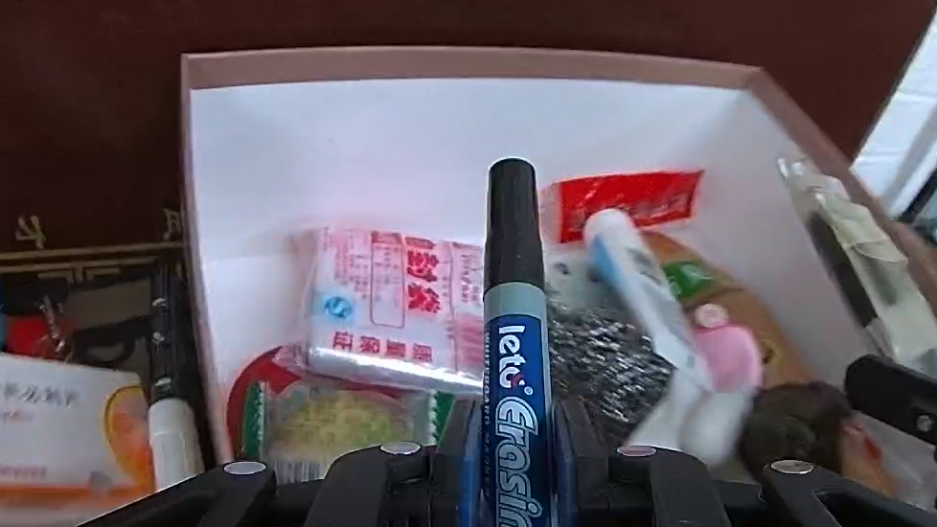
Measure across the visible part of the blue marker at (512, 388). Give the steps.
Actual size: about 1.2 cm
Edges: (483, 389), (549, 387)
Apparent size = sqrt((549 - 483)^2 + (389 - 387)^2) = 66 px
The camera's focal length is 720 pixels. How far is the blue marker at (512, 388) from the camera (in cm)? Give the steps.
Distance from the camera = focal length * actual size / apparent size = 720 * 1.2 / 66 = 13.1 cm
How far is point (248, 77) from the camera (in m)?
0.26
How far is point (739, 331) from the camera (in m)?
0.34
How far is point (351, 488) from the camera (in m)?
0.09
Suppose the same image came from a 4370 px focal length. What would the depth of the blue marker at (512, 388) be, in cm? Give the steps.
Distance from the camera = focal length * actual size / apparent size = 4370 * 1.2 / 66 = 79.5 cm
